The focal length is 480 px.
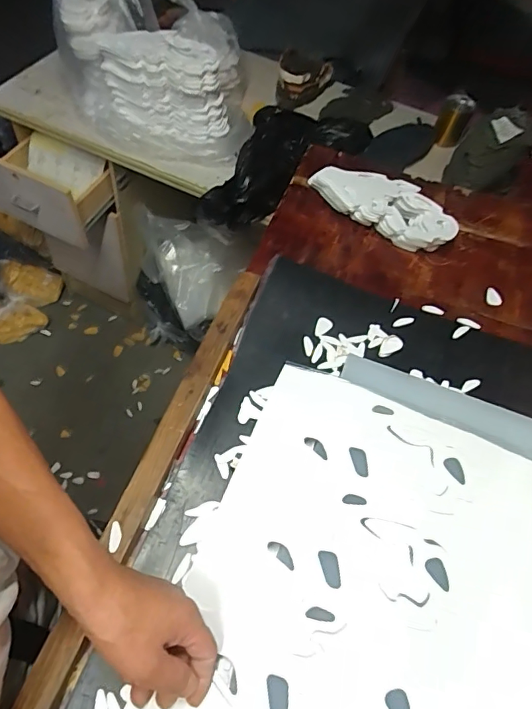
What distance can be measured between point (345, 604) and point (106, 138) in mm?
1005

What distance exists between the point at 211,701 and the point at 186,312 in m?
1.043

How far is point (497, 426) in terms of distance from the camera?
22.74 inches

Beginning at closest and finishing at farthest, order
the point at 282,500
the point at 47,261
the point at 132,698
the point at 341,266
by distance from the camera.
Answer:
the point at 132,698, the point at 282,500, the point at 341,266, the point at 47,261

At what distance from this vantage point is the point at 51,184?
1030 millimetres

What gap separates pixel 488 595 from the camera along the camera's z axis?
47.7 centimetres

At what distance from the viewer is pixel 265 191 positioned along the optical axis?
0.998 meters

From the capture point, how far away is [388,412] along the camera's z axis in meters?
0.577

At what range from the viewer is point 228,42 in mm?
1079

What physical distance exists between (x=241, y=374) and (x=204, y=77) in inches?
24.22

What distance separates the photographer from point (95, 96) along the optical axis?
1029 mm

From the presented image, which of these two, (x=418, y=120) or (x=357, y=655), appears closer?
(x=357, y=655)

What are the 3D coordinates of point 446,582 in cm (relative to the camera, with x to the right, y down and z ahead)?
(17.5, 22.3, 47.8)

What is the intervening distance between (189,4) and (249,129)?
297mm

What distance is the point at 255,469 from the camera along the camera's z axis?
54.3 cm

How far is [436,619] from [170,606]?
9.87 inches

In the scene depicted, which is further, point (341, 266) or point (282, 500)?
point (341, 266)

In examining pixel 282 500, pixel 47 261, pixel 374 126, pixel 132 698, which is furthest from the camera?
pixel 47 261

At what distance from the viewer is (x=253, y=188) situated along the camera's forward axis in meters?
1.008

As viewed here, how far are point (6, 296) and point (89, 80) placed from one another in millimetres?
884

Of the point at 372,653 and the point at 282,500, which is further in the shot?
the point at 282,500

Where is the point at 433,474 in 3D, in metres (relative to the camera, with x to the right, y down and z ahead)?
(0.184, 0.133, 0.541)

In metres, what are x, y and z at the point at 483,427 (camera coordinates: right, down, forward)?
(0.253, 0.086, 0.576)
